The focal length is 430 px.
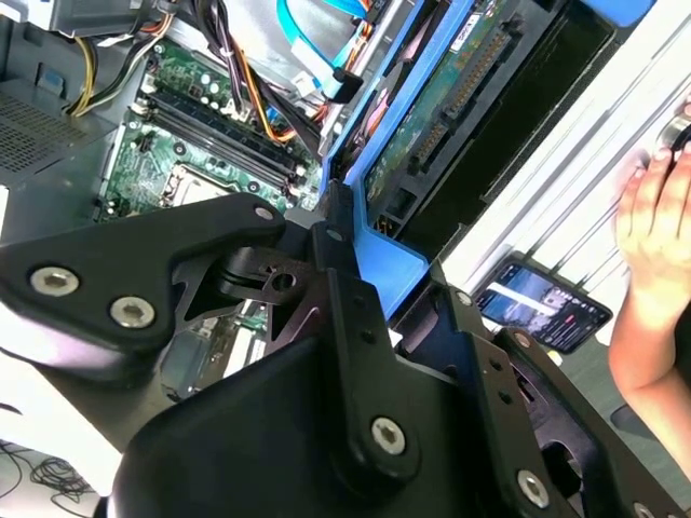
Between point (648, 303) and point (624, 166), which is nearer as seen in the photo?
point (624, 166)

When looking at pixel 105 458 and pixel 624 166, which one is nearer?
pixel 105 458

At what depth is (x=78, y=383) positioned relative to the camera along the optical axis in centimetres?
6.3

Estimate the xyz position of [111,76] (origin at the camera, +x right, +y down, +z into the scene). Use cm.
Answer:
(-20.1, -15.6, 36.6)

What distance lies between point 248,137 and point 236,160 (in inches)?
1.00

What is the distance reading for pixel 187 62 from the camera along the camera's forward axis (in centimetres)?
35.6

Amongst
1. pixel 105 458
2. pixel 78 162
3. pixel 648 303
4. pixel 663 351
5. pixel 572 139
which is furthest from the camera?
pixel 663 351

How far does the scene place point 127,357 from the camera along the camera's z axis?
0.062 meters

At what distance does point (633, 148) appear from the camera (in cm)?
40.7

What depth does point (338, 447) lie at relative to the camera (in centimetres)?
6.3

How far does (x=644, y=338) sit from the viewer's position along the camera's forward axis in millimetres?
508

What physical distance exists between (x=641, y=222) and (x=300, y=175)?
1.079ft

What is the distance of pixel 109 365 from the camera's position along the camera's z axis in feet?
0.205

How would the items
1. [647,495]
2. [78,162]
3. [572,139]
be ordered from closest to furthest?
[647,495] < [78,162] < [572,139]

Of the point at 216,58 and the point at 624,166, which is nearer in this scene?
the point at 216,58

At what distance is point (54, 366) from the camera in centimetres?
6.3

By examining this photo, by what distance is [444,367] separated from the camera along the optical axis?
10.3 cm

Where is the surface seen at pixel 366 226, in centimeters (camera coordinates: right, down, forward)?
(0.7, -0.9, 12.9)

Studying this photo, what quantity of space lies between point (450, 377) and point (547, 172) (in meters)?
0.385

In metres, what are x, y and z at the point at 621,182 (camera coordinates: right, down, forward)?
(0.278, -0.074, 0.424)

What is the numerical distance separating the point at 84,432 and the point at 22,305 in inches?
0.79

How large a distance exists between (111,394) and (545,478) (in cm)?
7.1
